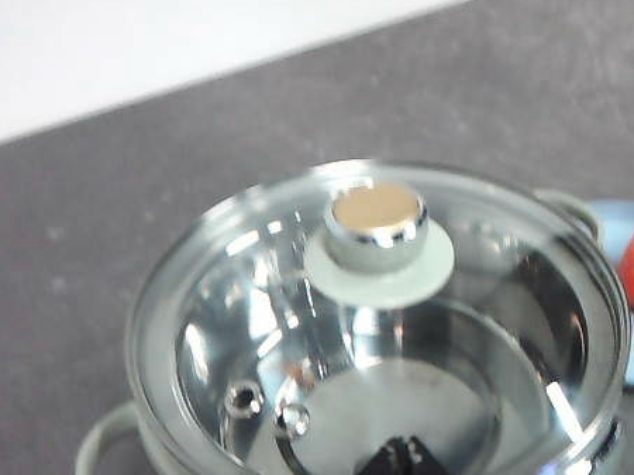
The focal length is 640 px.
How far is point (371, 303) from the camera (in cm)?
27.4
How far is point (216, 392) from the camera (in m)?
0.346
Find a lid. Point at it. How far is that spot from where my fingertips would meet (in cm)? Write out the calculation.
Where the fingertips would meet: at (403, 458), depth ≈ 13.3 cm
Lid: at (357, 303), depth ≈ 27.5 cm
Ahead = object depth - fingertip depth = 27.5 - 13.3 = 14.2 cm
Right of the fingertips ≈ -2.0 cm
Down from the fingertips ≈ -3.8 cm
Distance = sqrt(ahead^2 + right^2 + down^2) = sqrt(14.2^2 + (-2.0)^2 + (-3.8)^2) = 14.8 cm
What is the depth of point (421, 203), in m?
0.280
